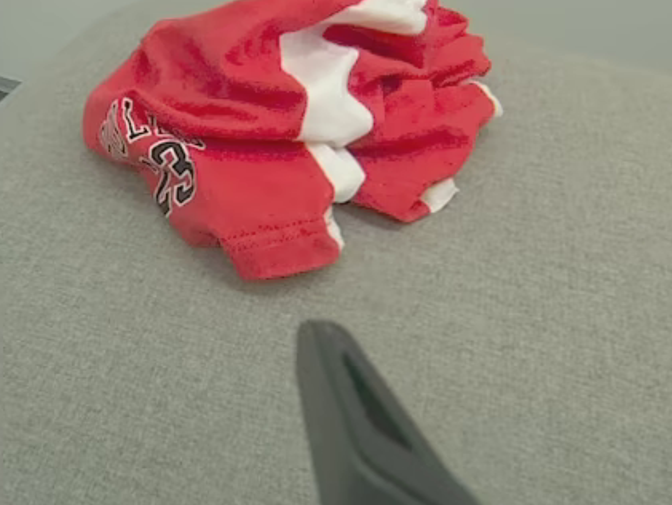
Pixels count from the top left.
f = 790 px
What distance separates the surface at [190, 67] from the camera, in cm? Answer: Approximately 36.4 centimeters
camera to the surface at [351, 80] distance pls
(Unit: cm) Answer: Approximately 36.1 centimeters
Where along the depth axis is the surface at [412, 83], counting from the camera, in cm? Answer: Approximately 40.1 centimeters
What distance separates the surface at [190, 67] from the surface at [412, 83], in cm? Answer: Approximately 10.6 centimeters
